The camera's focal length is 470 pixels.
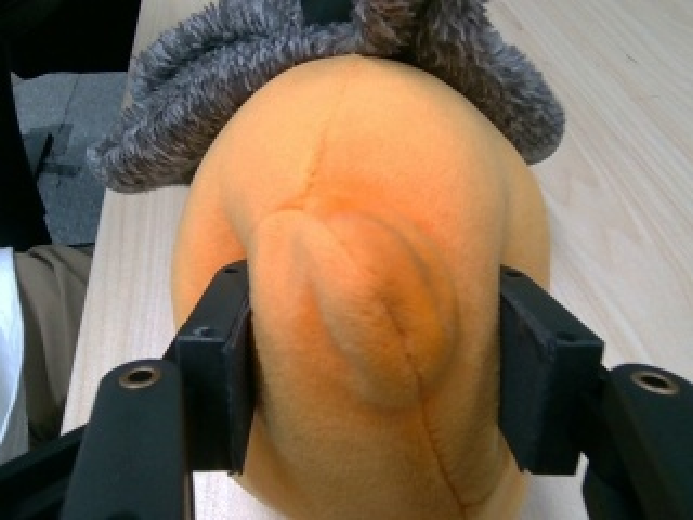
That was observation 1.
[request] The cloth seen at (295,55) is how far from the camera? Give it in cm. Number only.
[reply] 11.5
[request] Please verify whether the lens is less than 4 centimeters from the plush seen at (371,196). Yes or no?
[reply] no
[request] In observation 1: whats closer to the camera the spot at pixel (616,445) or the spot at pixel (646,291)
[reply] spot at pixel (616,445)
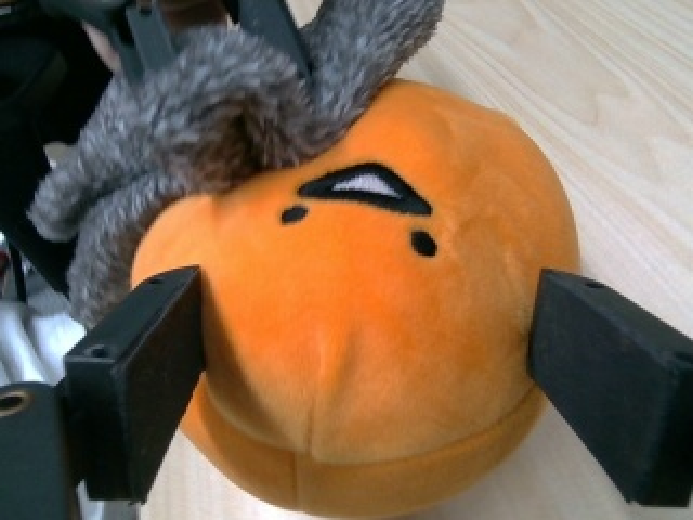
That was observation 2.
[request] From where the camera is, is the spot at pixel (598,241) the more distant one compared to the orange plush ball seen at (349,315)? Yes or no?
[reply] yes
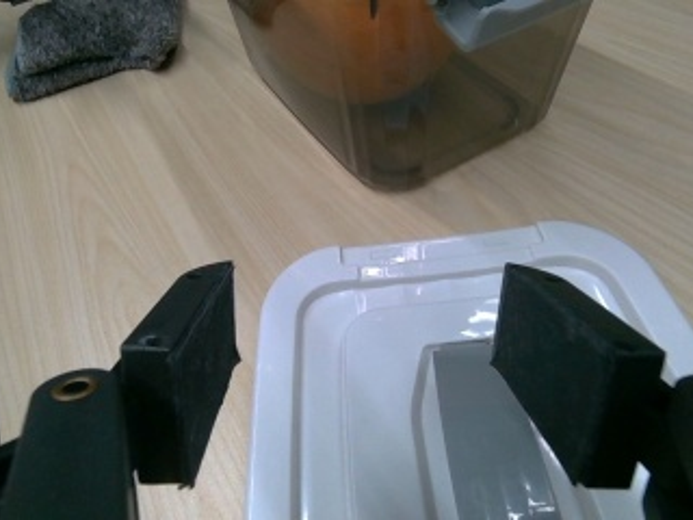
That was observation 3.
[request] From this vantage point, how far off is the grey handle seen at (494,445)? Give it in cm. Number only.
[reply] 16.5
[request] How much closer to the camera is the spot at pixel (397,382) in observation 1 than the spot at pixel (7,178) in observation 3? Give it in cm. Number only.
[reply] 22.7
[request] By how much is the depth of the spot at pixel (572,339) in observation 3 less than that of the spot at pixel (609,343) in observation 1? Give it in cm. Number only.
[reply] 12.0
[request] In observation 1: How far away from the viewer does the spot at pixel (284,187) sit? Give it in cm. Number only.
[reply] 8.4
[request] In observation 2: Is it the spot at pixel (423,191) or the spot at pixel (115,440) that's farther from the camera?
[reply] spot at pixel (423,191)
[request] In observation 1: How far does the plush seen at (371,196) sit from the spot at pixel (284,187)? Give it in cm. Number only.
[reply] 1.6
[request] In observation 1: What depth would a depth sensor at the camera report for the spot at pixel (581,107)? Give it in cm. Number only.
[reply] 29.7
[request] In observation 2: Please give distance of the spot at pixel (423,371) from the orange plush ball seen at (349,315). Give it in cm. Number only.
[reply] 1.7
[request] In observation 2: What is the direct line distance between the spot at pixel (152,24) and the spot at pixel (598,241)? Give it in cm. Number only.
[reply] 17.3
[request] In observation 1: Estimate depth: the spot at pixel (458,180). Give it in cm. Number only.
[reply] 8.6
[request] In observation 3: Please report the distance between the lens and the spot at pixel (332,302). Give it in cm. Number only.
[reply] 20.8
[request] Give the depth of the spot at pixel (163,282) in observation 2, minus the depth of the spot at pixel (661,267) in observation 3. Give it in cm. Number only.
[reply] -13.3
